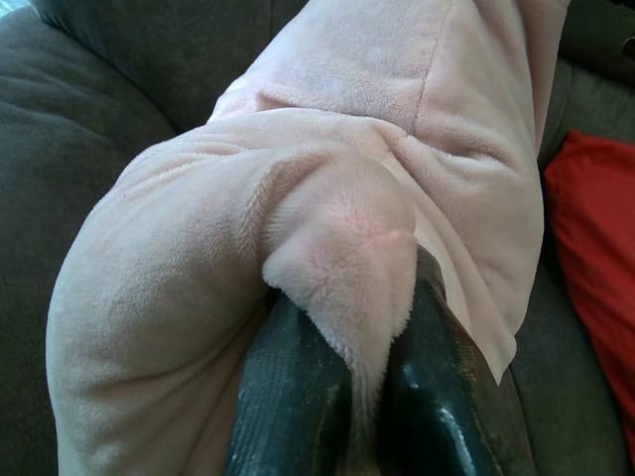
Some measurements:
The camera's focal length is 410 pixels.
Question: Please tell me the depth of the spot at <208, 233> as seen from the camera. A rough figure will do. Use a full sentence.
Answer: The distance between the camera and the spot at <208, 233> comes out to 67mm.

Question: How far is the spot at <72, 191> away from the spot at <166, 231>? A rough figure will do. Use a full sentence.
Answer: A string stretched from the spot at <72, 191> to the spot at <166, 231> would measure 359mm.

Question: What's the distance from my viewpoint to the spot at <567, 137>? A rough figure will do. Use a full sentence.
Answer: Seen from the camera, the spot at <567, 137> lies at a depth of 720mm.

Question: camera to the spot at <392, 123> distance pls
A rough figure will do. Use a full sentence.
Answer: The estimated depth of the spot at <392, 123> from the camera is 126mm.

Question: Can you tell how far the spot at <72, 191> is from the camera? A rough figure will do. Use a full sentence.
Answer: The spot at <72, 191> lies at roughly 366mm from the camera.

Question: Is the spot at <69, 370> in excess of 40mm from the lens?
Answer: yes

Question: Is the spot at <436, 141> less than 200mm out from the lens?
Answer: yes

